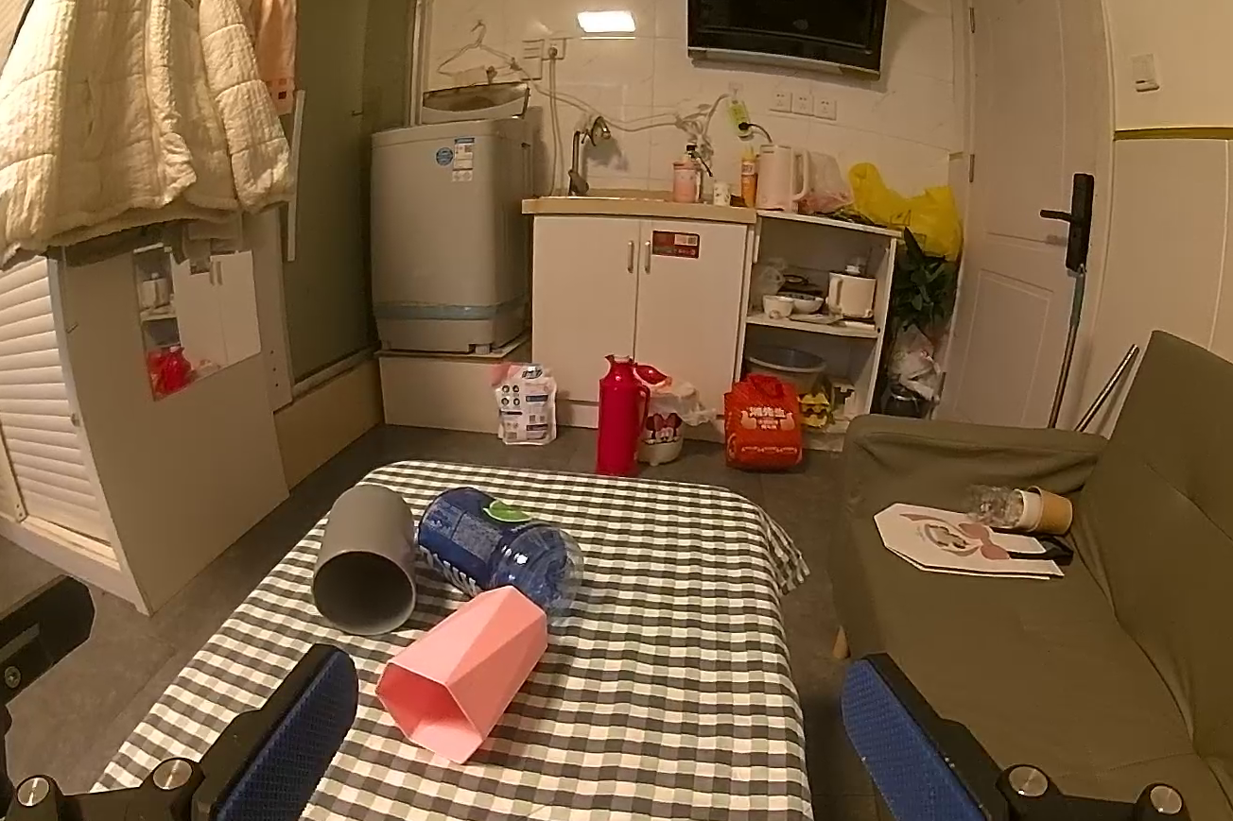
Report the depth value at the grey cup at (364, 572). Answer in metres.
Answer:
0.417
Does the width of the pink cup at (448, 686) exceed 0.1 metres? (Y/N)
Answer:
N
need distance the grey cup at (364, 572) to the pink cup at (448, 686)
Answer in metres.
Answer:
0.196
